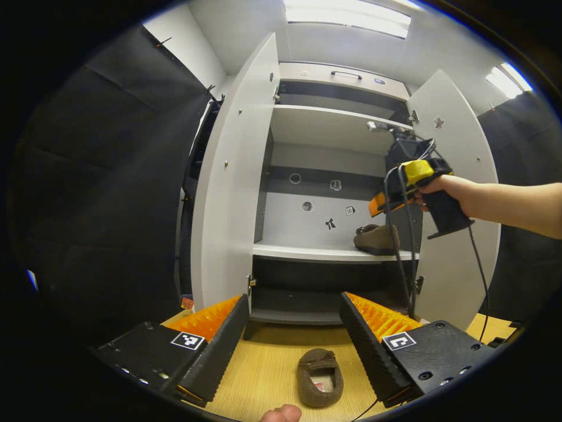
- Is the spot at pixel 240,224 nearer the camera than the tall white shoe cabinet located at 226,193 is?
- no
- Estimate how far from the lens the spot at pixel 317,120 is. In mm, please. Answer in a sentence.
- In camera coordinates, the spot at pixel 317,120 has a depth of 478mm.
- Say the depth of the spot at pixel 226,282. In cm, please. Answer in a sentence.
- Along the camera's viewing axis, the spot at pixel 226,282 is 24.9cm out.
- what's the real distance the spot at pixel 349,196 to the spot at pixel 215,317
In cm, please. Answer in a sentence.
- The spot at pixel 349,196 and the spot at pixel 215,317 sit about 62.9cm from each other.
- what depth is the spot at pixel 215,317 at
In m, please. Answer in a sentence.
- Along the camera's viewing axis, the spot at pixel 215,317 is 0.105m out.
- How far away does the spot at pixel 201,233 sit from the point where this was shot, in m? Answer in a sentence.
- The spot at pixel 201,233 appears at a camera distance of 0.177m.
